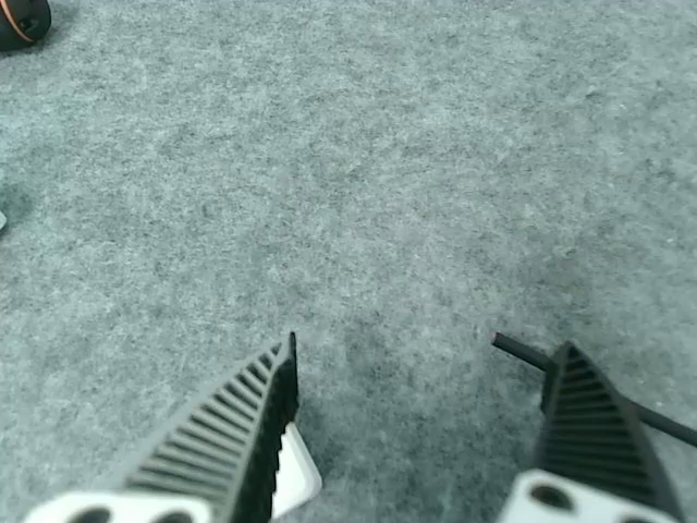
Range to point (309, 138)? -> Approx. 21.4cm.
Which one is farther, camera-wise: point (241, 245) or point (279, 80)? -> Point (279, 80).
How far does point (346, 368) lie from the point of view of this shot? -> Approx. 17.1cm.
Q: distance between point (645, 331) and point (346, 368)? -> Approx. 10.5cm.
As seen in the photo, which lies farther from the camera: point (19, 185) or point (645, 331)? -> Point (19, 185).
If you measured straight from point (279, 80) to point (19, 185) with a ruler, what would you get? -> Approx. 12.2cm.
